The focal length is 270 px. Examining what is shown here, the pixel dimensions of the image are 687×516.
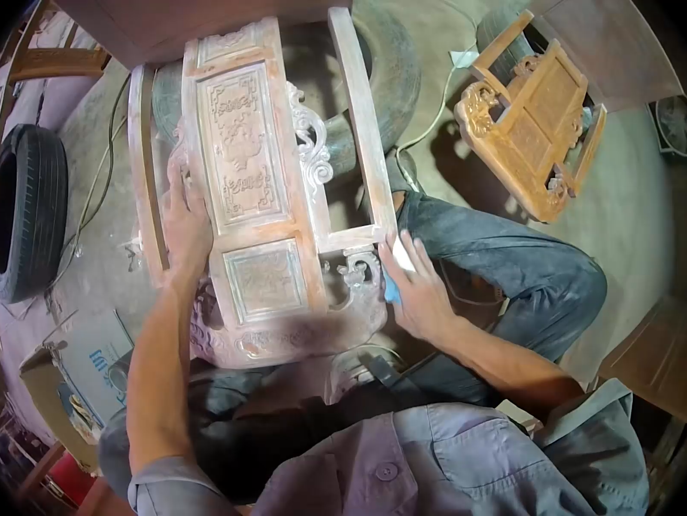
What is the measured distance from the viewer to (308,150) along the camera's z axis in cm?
35.9

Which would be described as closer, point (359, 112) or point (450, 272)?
point (359, 112)

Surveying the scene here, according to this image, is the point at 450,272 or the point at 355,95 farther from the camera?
the point at 450,272

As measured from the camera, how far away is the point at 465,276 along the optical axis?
2.037 feet

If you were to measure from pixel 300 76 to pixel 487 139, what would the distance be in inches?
18.04

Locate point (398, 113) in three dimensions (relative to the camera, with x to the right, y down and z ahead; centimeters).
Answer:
(9.5, -25.0, 40.4)

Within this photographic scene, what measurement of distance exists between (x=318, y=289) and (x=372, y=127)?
26.0 centimetres

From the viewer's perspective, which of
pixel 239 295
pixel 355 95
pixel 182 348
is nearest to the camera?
pixel 182 348

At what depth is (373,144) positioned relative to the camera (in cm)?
37.1

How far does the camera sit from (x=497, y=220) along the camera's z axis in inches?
16.14

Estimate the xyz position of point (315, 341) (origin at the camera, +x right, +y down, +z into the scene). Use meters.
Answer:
(-0.045, 0.132, 0.403)

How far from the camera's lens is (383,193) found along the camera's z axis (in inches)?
15.14

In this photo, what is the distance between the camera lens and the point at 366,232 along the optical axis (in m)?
0.390

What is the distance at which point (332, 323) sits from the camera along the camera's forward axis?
0.400 metres

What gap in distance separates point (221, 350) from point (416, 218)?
1.377 feet

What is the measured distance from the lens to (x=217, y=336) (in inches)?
15.41

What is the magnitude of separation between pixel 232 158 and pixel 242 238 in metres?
0.125

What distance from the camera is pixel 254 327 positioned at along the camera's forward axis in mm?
394

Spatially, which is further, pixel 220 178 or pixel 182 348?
pixel 220 178

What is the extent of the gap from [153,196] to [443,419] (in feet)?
1.718

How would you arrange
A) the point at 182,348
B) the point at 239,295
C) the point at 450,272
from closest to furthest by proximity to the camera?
the point at 182,348
the point at 239,295
the point at 450,272

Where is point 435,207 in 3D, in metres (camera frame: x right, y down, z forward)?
(0.171, -0.094, 0.463)

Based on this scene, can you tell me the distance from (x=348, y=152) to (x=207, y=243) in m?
0.258
